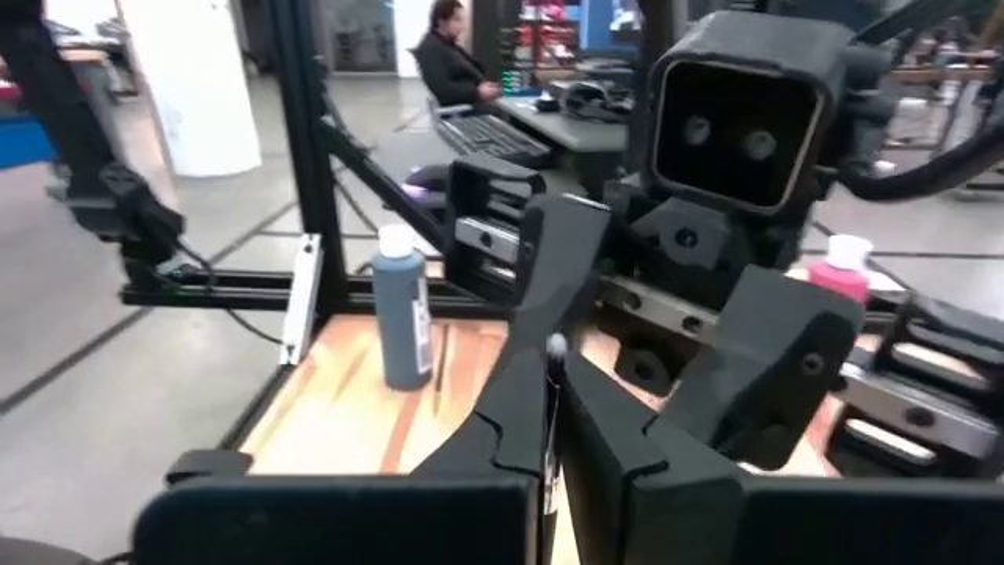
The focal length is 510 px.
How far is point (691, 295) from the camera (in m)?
0.164
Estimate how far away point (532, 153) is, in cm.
100.3
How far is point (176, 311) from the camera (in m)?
2.289
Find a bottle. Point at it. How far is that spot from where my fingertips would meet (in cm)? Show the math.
Where the fingertips would meet: at (552, 372), depth ~ 10.9 cm
Bottle: at (399, 261), depth ~ 45.7 cm
Forward = object depth - fingertip depth = 45.7 - 10.9 = 34.8 cm
Right of the fingertips ~ -10.3 cm
Down from the fingertips ~ -4.0 cm
Straight-line distance = sqrt(forward**2 + right**2 + down**2) = sqrt(34.8**2 + (-10.3)**2 + (-4.0)**2) = 36.5 cm
